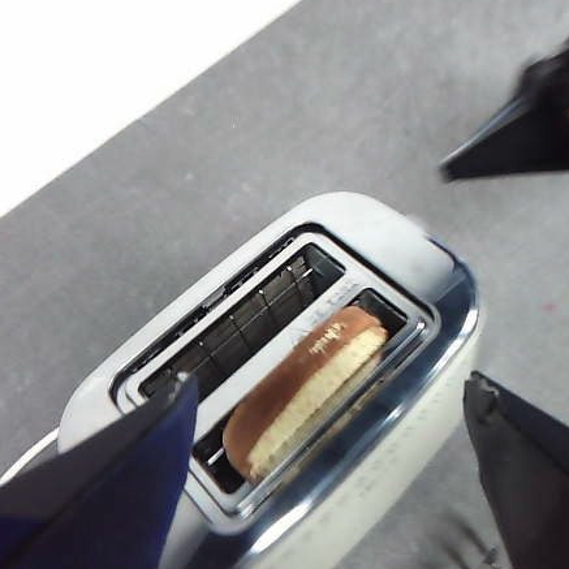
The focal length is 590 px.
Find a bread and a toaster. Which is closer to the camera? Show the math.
Bread: at (272, 419), depth ~ 27.6 cm
Toaster: at (341, 250), depth ~ 38.3 cm
Compare the depths: 27.6 < 38.3
Closer to the camera: bread
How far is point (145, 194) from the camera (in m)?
0.680
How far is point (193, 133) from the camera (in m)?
0.726
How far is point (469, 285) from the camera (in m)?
0.358
